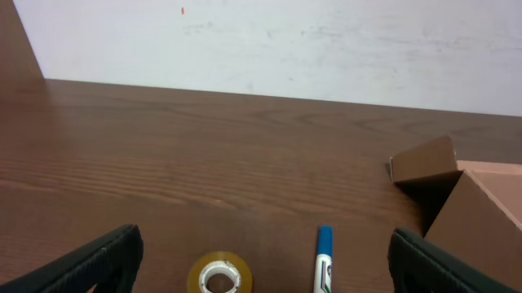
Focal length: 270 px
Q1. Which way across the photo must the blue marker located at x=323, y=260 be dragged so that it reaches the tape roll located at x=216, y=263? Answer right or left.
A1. Left

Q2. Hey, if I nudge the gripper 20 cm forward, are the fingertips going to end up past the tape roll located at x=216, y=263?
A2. Yes

